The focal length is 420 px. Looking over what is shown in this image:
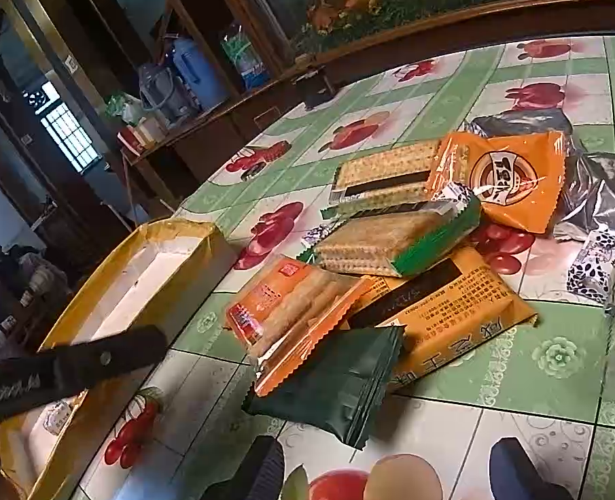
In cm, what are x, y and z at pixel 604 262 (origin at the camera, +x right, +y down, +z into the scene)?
(12.8, 0.0, 15.1)

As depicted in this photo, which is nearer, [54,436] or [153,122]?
[54,436]

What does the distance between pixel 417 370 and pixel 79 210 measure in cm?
404.9

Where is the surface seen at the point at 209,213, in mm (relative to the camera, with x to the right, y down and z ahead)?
(-123, -48, 516)

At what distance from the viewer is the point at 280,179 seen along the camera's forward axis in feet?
1.549

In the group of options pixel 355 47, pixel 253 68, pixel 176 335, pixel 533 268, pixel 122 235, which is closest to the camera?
pixel 533 268

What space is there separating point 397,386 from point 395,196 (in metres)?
0.147

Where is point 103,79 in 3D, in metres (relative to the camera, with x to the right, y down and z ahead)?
(-1.127, -0.963, 1.960)

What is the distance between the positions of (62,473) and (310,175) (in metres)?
0.356

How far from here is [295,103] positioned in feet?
5.153

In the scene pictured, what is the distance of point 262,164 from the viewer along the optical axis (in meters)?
0.553

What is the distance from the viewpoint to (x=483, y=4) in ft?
3.357

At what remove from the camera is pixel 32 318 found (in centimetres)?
272.0

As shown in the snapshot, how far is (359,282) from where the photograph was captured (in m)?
0.191

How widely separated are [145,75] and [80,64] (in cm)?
57.2

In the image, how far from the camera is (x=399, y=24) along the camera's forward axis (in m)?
1.193

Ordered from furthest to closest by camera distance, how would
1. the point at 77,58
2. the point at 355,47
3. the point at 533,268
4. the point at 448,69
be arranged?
1. the point at 77,58
2. the point at 355,47
3. the point at 448,69
4. the point at 533,268

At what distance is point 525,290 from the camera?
180 mm

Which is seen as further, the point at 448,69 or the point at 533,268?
the point at 448,69

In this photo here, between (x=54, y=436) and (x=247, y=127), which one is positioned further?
(x=247, y=127)

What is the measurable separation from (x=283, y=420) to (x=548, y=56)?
19.68 inches

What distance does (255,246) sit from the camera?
36.9cm

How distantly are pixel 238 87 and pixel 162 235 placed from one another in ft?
4.501
